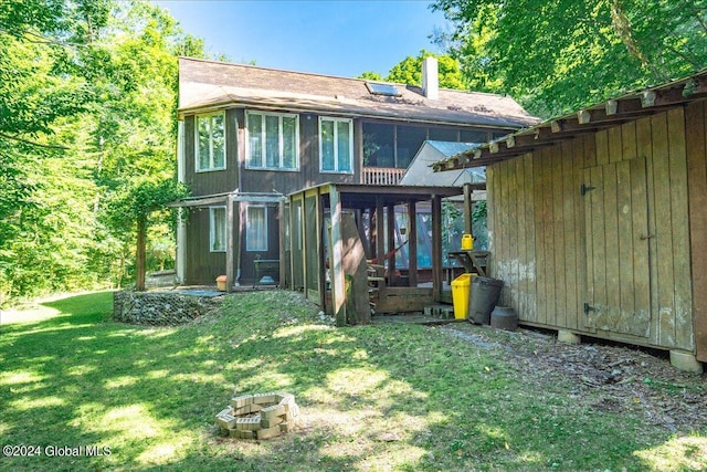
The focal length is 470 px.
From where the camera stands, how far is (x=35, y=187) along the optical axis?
8945mm

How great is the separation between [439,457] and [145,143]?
23.9 meters

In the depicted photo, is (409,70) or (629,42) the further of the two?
(409,70)

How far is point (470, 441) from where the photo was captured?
141 inches

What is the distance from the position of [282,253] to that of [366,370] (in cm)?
652

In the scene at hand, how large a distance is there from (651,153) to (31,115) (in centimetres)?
922

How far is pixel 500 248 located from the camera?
304 inches

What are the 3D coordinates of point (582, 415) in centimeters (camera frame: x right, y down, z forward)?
(190, 148, 391)

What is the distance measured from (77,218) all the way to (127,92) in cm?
532

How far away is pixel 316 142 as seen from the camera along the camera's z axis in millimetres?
14336

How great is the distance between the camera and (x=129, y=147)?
23438 mm

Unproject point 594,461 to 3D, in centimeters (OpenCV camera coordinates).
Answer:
(163, 152, 318)

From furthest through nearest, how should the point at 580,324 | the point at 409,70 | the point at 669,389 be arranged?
1. the point at 409,70
2. the point at 580,324
3. the point at 669,389

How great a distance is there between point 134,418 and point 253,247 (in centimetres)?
899

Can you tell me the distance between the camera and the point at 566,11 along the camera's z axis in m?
11.6

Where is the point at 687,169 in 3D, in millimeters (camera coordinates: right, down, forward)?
(3396, -674, 4797)

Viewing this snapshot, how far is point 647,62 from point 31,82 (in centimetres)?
1457

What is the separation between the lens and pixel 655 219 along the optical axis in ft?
17.0

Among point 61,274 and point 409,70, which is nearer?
point 61,274

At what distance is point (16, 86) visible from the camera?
8.87 m

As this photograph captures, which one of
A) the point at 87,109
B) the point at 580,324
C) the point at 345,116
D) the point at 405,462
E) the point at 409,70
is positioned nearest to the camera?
the point at 405,462

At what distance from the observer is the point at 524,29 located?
463 inches
